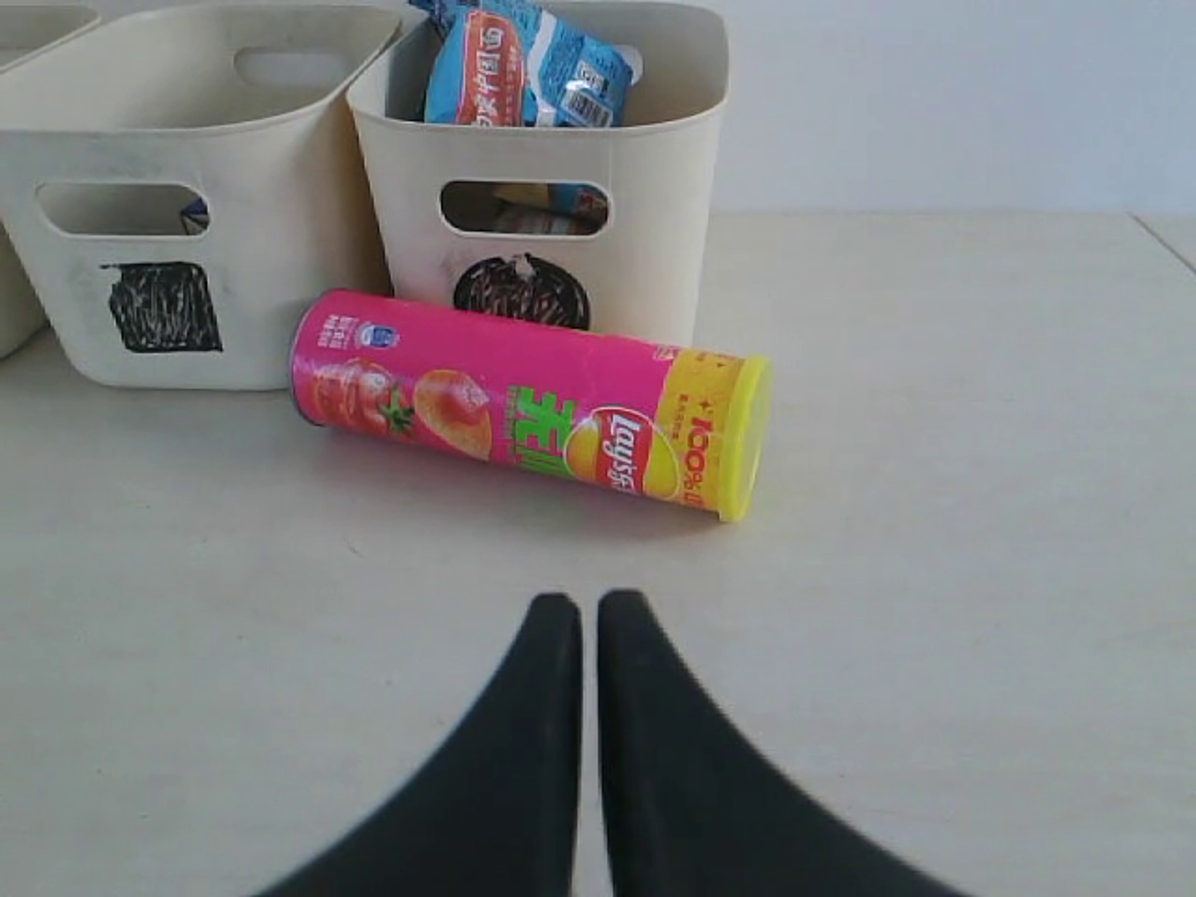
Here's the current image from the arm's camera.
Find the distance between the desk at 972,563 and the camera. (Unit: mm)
378 mm
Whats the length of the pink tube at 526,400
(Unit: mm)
214 mm
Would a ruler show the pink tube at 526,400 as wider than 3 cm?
yes
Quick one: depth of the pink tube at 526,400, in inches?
15.2 in
